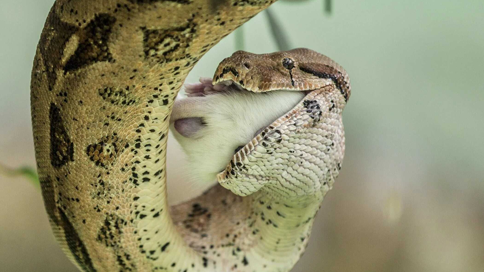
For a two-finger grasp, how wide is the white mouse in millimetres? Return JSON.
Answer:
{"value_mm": 31}
